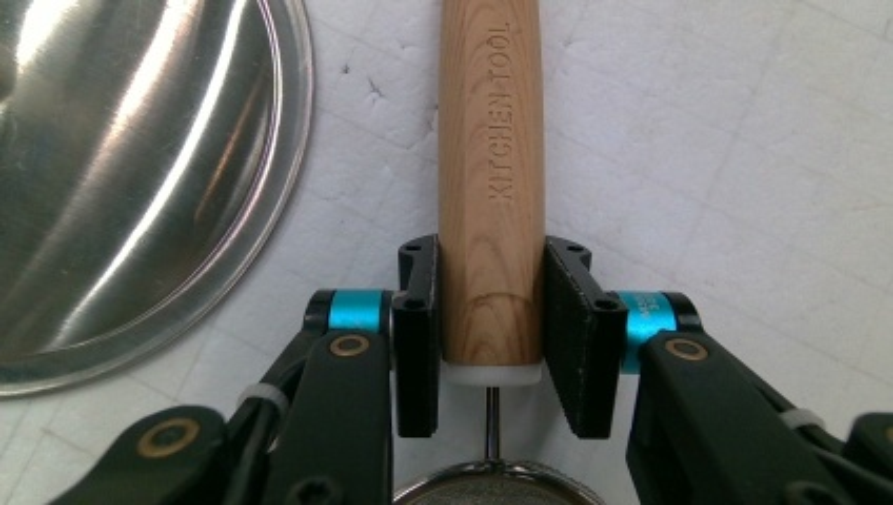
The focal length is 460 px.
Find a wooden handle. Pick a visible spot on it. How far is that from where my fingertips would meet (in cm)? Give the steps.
Where the fingertips would meet: pixel (485, 283), depth: about 11.4 cm
Wooden handle: pixel (491, 232), depth: about 8.1 cm
Ahead = object depth - fingertip depth = 8.1 - 11.4 = -3.3 cm
Right of the fingertips: about -0.2 cm
Down from the fingertips: about -1.1 cm
Distance = sqrt(ahead^2 + right^2 + down^2) = sqrt((-3.3)^2 + (-0.2)^2 + (-1.1)^2) = 3.5 cm
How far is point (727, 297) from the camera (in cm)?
11.1
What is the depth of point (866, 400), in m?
0.110
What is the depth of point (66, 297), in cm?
10.2
